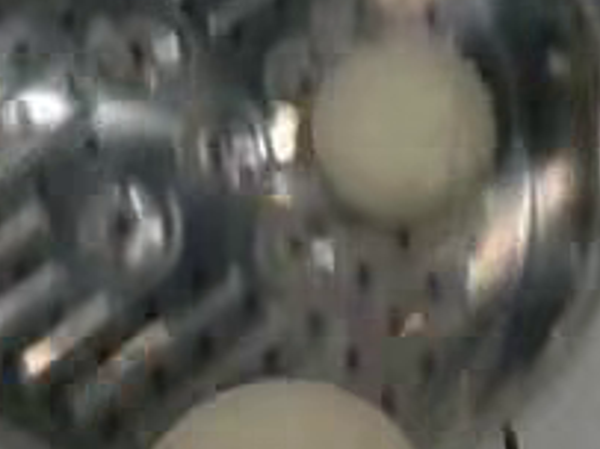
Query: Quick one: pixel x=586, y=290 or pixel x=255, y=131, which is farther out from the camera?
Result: I'd go with pixel x=255, y=131.
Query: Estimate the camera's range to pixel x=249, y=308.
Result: That's 398 millimeters.
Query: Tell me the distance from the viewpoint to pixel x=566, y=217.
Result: About 383 millimeters from the camera.
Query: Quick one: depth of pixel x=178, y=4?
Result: Approximately 424 millimeters.
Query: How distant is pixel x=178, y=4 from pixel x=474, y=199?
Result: Best guess: 150 millimeters.
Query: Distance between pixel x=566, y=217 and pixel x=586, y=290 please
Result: approx 35 millimeters
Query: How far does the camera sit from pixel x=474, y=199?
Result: Looks like 412 millimeters.
